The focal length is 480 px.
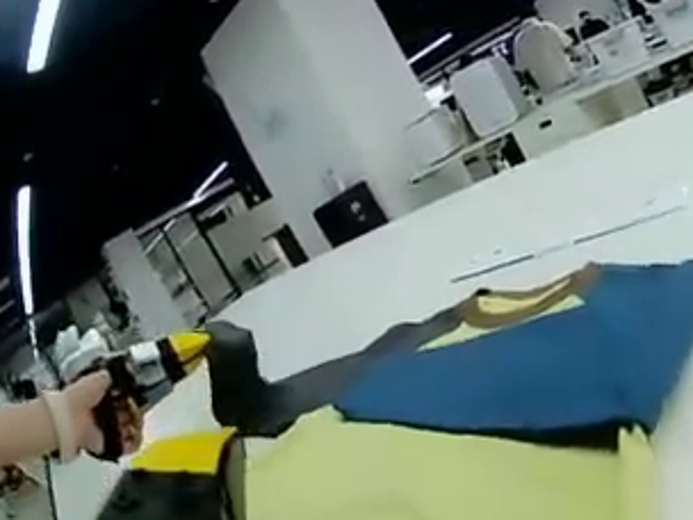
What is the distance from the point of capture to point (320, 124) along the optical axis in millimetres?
2958

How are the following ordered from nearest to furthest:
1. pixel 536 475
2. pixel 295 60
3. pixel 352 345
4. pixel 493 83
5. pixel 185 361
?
pixel 536 475 < pixel 185 361 < pixel 352 345 < pixel 493 83 < pixel 295 60

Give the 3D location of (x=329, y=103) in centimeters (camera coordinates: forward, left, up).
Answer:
(285.4, 13.5, 94.4)

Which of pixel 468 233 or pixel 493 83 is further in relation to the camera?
pixel 493 83

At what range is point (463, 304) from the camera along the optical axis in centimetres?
45.8

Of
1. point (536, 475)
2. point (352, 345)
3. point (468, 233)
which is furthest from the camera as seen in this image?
point (468, 233)

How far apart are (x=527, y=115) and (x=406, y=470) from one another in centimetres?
230.6

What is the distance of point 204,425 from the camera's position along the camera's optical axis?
0.629 metres

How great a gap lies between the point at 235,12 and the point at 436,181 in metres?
1.877

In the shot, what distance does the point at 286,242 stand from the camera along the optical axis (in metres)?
3.763

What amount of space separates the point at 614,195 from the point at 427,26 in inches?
202.02

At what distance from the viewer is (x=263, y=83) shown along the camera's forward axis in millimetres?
3117

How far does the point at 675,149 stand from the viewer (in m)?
0.502

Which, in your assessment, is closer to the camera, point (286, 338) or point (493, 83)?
point (286, 338)

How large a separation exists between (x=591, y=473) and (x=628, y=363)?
72mm

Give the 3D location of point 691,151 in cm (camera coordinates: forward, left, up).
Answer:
(45.8, -41.0, 13.0)

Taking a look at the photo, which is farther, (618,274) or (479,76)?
(479,76)

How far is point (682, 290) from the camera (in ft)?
0.810

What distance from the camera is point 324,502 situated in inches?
11.62

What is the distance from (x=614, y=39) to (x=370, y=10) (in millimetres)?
2022

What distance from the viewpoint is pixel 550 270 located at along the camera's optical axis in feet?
1.401

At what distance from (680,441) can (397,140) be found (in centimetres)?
306.1

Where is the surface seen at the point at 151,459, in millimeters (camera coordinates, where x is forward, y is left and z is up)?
(100, 48, -46)
